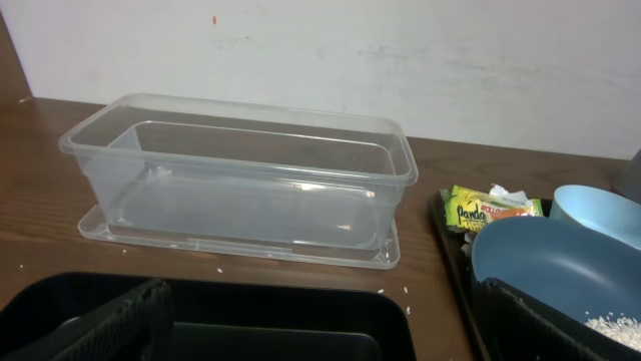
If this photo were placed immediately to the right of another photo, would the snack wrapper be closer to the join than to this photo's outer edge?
no
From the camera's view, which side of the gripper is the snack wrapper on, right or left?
right
